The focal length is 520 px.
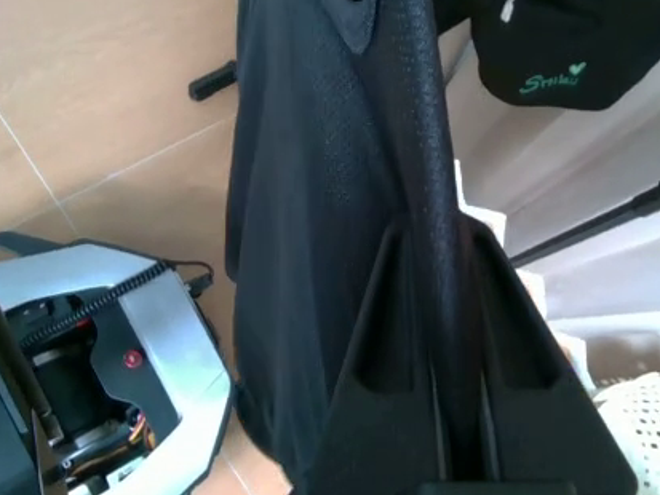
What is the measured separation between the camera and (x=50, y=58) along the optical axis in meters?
1.145

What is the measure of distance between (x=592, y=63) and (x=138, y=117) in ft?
3.009

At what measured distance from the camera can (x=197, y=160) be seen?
3.817ft

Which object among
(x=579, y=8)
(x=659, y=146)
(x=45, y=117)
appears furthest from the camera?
(x=45, y=117)

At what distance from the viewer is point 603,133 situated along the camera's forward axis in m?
0.836

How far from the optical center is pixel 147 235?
1.115 m

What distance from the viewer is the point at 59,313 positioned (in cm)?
88.6

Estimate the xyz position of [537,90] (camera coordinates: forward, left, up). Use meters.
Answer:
(0.689, -0.292, 0.222)

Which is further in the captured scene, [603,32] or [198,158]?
[198,158]

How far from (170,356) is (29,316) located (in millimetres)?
223

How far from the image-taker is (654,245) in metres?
0.828

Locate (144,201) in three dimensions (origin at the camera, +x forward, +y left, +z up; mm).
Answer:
(1126, 381, 94)

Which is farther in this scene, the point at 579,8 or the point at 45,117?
the point at 45,117

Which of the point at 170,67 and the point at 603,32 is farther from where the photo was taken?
the point at 170,67

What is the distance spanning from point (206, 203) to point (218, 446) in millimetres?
510

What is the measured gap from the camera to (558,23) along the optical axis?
1.784ft

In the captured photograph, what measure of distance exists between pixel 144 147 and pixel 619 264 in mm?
1008

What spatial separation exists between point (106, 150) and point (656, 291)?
1128mm

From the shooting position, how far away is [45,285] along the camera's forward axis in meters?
0.866

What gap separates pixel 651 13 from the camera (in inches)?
20.22

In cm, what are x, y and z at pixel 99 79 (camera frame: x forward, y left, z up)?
(115.7, 48.4, 35.9)

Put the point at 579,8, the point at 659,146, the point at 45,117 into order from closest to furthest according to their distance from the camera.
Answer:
the point at 579,8, the point at 659,146, the point at 45,117

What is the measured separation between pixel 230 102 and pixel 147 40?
220 mm
